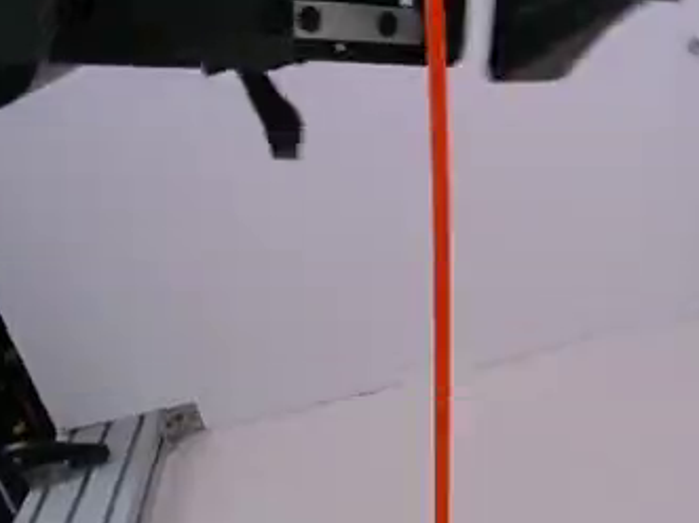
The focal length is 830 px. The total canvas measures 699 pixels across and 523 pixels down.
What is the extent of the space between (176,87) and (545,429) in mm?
480

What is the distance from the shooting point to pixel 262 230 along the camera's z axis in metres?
0.863

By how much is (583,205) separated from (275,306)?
34.3cm

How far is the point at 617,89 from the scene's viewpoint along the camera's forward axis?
81.6cm

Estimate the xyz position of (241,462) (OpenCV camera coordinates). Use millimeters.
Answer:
(-112, 213, 873)

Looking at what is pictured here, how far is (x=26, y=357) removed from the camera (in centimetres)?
91.6

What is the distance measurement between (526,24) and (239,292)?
2.389 feet

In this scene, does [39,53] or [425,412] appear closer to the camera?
[39,53]

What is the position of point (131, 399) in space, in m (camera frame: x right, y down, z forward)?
(-0.238, 0.155, 0.936)

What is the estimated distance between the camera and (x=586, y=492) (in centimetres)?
70.1

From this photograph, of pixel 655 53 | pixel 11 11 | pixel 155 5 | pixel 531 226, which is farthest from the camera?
pixel 531 226

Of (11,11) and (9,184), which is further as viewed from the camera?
(9,184)

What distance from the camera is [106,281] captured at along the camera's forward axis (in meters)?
0.883

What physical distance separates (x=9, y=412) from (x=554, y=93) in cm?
158.1

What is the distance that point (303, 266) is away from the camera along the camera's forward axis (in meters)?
0.879

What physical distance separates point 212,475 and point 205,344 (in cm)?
14.1

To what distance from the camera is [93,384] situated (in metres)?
0.929

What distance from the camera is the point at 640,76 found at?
0.812 metres

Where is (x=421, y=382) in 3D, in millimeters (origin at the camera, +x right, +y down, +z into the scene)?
(83, 139, 933)

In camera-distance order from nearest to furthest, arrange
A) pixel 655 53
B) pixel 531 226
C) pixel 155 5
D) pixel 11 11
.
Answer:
pixel 11 11
pixel 155 5
pixel 655 53
pixel 531 226

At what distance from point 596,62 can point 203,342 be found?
498 mm

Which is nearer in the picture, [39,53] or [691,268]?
[39,53]

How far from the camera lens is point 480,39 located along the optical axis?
2.604ft
